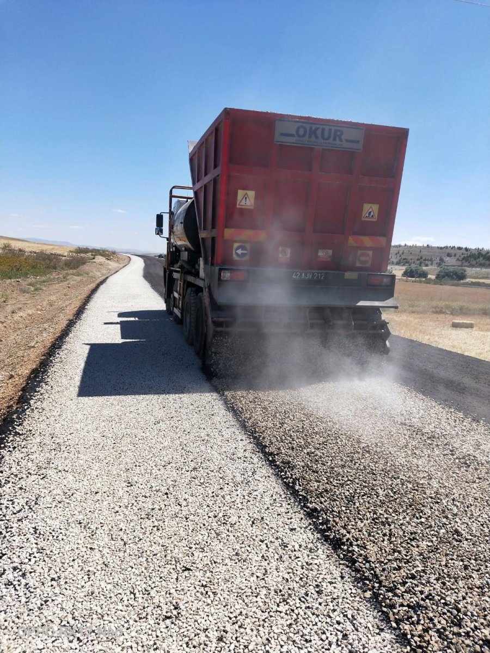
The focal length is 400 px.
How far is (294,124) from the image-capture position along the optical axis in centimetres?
573

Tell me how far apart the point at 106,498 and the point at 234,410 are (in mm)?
2065

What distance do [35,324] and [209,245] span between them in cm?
617

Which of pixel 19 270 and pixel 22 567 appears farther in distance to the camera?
pixel 19 270

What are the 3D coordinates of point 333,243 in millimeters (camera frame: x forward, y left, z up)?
(6359, -1423, 1331)

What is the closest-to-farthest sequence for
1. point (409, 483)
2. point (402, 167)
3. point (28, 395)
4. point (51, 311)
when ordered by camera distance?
point (409, 483) < point (28, 395) < point (402, 167) < point (51, 311)

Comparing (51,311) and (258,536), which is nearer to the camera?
(258,536)

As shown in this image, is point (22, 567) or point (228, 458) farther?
point (228, 458)

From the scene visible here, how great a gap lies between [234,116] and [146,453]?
4647 mm

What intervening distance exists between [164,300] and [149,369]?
8.34m

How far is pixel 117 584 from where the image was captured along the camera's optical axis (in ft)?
7.61

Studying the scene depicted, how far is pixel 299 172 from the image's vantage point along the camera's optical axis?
5938 mm

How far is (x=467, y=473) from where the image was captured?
3.66 m

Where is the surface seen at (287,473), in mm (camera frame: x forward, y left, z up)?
(3514, -380, -1301)

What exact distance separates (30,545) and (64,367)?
396 cm

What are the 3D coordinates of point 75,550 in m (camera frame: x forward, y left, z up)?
(2.56, 1.10, -1.45)

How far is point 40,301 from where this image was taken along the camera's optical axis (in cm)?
1426

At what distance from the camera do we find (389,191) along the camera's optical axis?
6359 millimetres

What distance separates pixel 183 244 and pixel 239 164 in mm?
3212

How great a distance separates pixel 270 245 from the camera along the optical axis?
611 centimetres

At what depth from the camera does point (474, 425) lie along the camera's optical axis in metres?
4.70

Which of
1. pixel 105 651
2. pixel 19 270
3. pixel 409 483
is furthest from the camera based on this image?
pixel 19 270

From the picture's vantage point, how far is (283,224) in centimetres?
611
